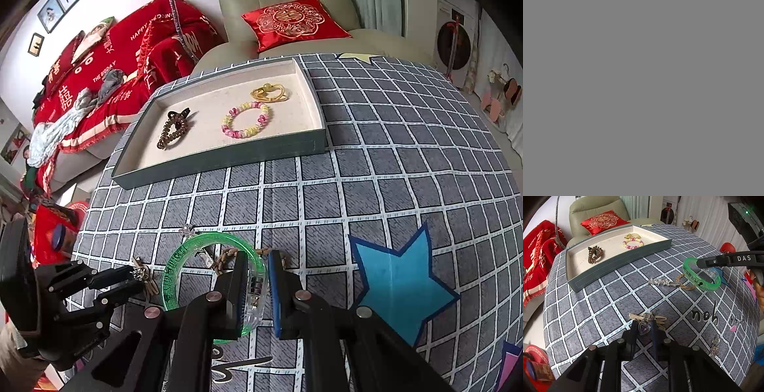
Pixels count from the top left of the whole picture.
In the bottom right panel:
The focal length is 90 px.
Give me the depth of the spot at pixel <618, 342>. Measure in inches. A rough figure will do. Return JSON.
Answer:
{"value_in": 3}
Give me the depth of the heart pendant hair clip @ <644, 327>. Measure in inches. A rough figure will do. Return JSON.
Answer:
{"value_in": 5}
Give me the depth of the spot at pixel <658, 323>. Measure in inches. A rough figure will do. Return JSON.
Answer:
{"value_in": 5}
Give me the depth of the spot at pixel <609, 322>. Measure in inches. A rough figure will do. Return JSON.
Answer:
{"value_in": 5}
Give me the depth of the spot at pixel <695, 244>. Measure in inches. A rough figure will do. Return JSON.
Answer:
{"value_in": 12}
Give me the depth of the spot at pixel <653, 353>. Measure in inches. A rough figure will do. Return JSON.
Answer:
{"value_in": 4}
